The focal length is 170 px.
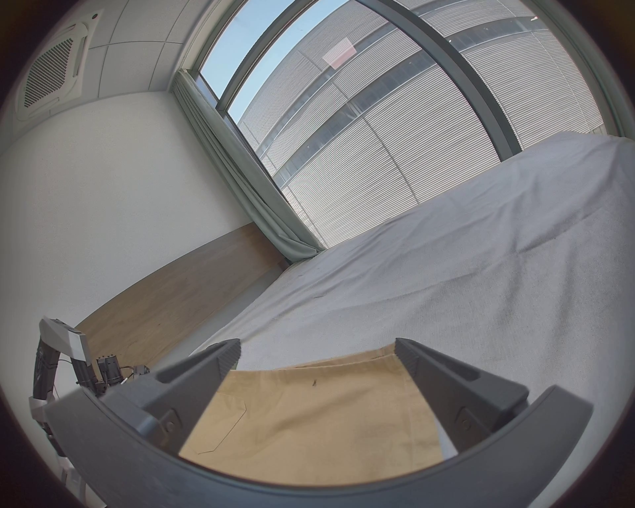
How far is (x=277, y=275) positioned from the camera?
1.30 m

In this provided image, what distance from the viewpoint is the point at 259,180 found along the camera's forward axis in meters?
1.13

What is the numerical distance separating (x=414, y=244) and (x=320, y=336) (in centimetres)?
33.2

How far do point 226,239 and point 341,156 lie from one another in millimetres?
948

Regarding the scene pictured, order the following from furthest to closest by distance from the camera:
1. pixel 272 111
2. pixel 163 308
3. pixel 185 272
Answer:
pixel 272 111 → pixel 185 272 → pixel 163 308

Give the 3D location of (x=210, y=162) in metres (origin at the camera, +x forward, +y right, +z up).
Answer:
(1.252, -0.932, 0.816)

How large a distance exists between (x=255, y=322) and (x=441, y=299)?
0.60 metres

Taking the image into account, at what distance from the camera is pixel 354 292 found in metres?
0.40

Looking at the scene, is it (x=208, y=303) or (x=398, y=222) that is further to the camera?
(x=208, y=303)

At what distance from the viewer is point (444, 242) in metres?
0.33

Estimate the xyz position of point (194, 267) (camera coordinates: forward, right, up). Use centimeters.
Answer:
(89.9, -73.2, -7.3)

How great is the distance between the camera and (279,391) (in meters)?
0.21

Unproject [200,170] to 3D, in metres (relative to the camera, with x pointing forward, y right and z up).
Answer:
(1.165, -0.957, 0.697)

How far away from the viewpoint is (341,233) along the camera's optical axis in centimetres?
116.3

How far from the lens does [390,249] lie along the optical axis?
19.81 inches

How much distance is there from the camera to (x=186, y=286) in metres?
0.83

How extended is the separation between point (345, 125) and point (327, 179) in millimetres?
368

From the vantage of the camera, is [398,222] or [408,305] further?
[398,222]

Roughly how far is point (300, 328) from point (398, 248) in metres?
0.34

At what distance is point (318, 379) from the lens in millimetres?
201

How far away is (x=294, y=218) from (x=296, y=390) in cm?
109.2

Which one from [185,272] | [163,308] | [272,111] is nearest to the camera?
[163,308]

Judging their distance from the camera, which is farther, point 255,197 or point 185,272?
point 255,197
